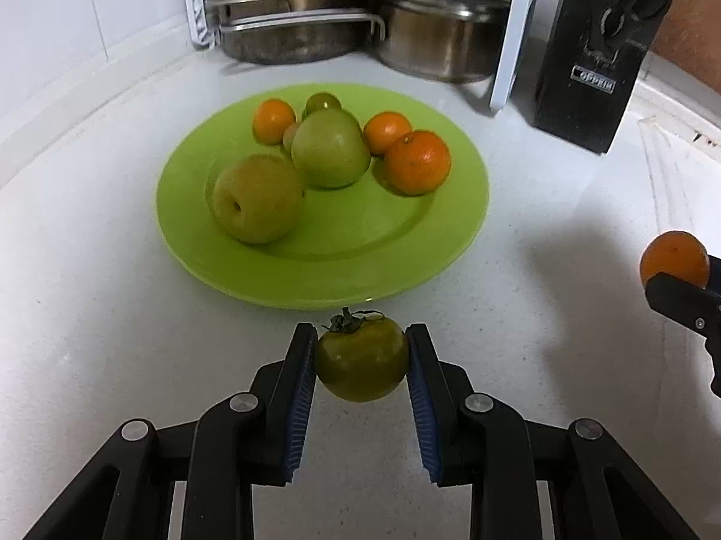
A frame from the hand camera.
**What would you say the width of the green tomato at (363, 353) is? Give it in metres. Just the number.**
0.027

**Which one is deeper in the image, the green tomato at (363, 353) or the green plate?**
green plate

